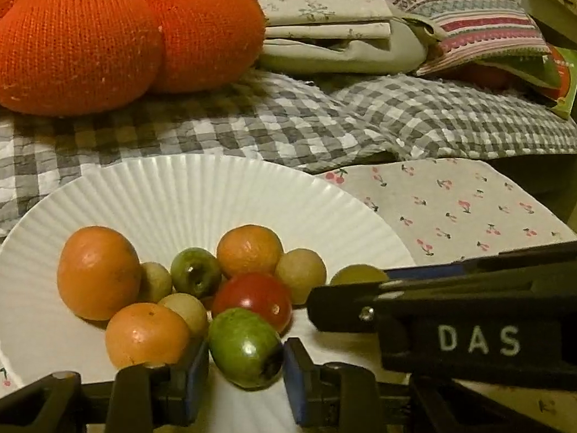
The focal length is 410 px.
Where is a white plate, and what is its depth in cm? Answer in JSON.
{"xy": [169, 204], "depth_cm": 25.3}
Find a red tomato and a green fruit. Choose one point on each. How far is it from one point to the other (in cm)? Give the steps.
Red tomato: at (262, 293), depth ≈ 18.3 cm
Green fruit: at (244, 343), depth ≈ 14.1 cm
Gap across the image ≈ 1.5 cm
Depth gap = 18.3 - 14.1 = 4.2 cm
Distance = √(gap across the image² + depth gap²) = √(1.5² + 4.2²) = 4.5 cm
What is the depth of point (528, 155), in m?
0.490
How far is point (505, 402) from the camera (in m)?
0.176
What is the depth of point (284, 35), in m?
0.473
